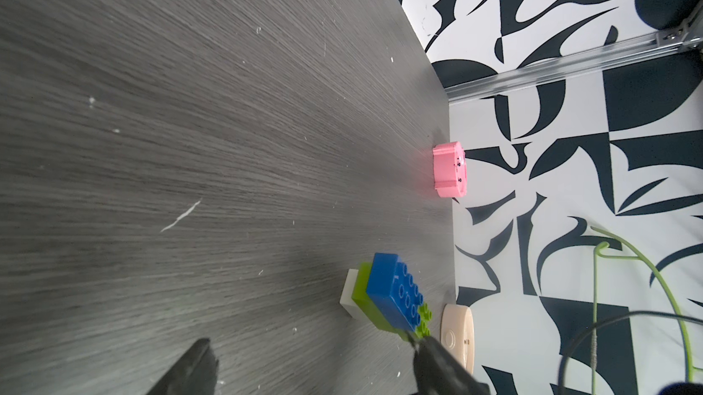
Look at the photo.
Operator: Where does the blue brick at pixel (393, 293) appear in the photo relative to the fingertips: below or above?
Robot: The blue brick at pixel (393, 293) appears above the fingertips in the photo.
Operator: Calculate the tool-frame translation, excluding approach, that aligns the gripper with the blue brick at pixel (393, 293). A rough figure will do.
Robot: It's 58 mm to the right and 58 mm down.
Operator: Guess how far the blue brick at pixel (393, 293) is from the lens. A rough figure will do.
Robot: Approximately 197 mm.
